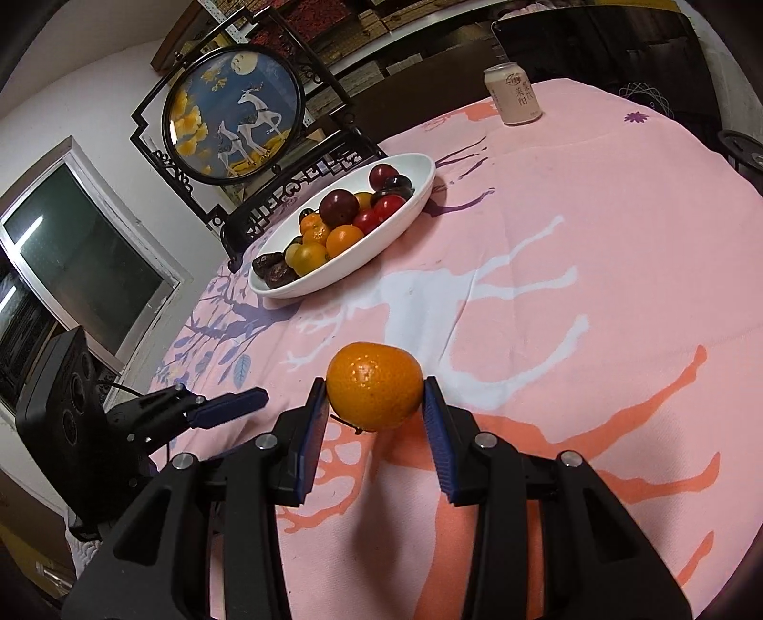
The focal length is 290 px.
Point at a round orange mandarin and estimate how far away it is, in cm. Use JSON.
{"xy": [375, 385], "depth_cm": 10.7}
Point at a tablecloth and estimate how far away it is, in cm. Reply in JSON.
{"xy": [596, 201], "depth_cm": 15.8}
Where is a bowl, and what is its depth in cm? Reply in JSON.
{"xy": [420, 191], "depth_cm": 23.9}
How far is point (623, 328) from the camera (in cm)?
10.4
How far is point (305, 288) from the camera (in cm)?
25.3
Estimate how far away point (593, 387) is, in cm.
10.0
